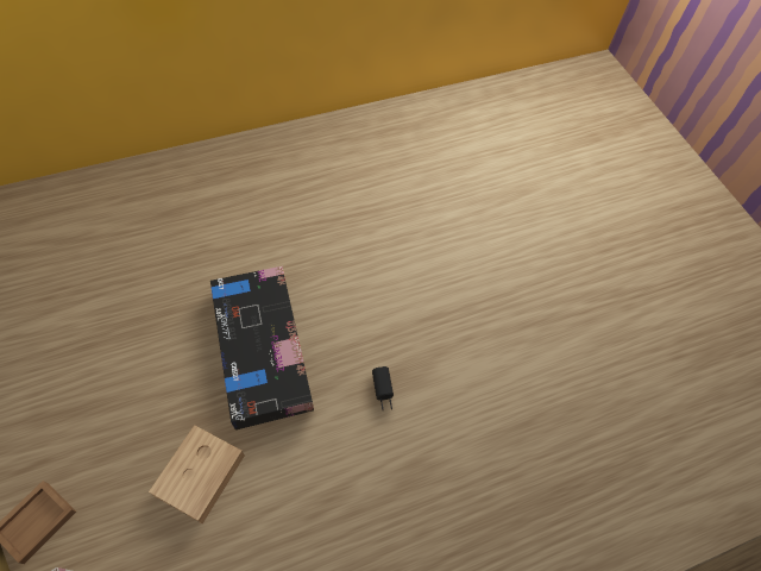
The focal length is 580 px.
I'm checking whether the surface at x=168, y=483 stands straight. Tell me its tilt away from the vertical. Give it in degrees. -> 90
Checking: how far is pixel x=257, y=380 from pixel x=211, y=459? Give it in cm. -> 12.0
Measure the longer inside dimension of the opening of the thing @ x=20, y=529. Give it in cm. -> 6.4
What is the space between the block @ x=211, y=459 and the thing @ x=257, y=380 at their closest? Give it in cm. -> 2.3
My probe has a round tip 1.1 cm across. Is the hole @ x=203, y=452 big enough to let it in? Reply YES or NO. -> YES
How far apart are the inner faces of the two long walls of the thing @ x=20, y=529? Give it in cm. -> 4.5
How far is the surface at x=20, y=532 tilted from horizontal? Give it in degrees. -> 0
